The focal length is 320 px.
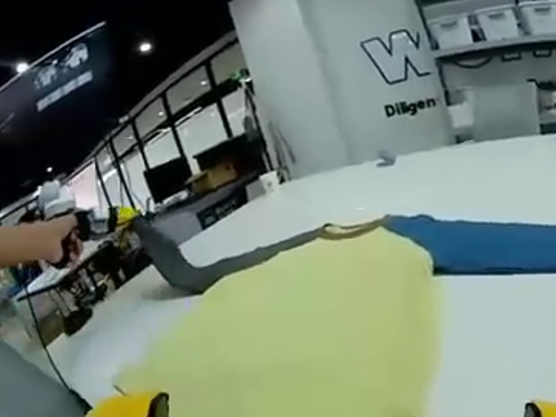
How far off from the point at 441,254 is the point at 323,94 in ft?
8.521

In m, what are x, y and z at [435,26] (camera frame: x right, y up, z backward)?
(0.994, 1.300, -1.795)

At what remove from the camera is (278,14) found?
103.98 inches

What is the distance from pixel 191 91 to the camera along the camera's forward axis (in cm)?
435.2

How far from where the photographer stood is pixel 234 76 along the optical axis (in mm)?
3914

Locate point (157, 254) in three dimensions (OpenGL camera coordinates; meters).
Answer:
(-0.220, -0.076, -0.557)

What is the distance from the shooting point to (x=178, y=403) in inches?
10.48

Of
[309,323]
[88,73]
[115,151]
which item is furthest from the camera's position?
[115,151]

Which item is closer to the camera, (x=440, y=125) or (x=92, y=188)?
(x=92, y=188)

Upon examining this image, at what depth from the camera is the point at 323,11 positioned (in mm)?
2664

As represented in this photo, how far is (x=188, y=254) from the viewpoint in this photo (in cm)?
84.0

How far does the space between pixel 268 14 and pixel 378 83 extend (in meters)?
1.239

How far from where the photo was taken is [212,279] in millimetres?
568

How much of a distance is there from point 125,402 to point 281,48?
10.073ft

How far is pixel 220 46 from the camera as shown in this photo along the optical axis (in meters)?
3.840

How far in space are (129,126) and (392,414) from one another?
605.7 centimetres

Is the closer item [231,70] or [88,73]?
[88,73]

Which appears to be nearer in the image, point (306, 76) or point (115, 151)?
point (306, 76)

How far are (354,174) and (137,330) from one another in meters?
0.848

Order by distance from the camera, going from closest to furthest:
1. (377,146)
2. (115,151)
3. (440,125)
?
1. (440,125)
2. (377,146)
3. (115,151)

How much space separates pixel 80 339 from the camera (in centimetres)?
55.3

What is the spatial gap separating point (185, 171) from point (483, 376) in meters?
3.417

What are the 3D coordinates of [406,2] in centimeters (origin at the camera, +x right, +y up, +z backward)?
(99.6, 185.4, -226.6)
